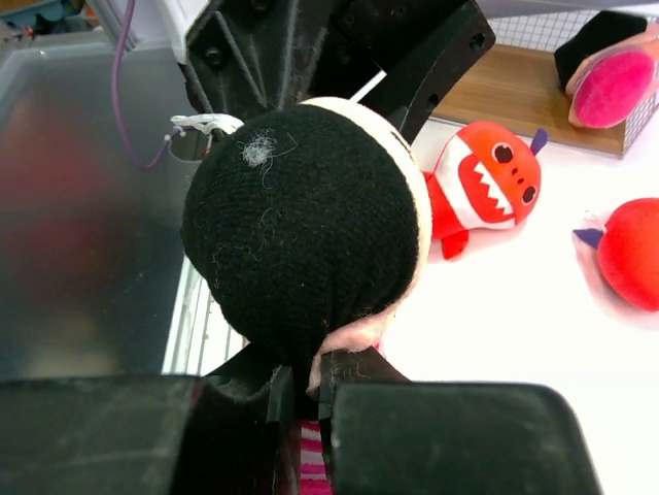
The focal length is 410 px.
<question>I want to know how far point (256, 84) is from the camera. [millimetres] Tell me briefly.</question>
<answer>Point (256, 84) is at a depth of 150 mm.</answer>
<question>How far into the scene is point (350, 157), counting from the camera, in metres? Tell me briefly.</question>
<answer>In camera coordinates, point (350, 157) has a depth of 0.091 m.</answer>
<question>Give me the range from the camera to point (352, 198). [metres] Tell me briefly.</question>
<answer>The estimated depth of point (352, 198) from the camera is 0.089 m.</answer>
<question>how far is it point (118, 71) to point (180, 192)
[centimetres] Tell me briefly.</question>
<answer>A string stretched from point (118, 71) to point (180, 192) would measure 33.7 cm.</answer>
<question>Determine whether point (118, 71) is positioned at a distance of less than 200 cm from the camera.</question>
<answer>Yep.</answer>
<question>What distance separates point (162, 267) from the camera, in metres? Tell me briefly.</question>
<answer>The z-distance from the camera to point (162, 267) is 0.520 m.</answer>
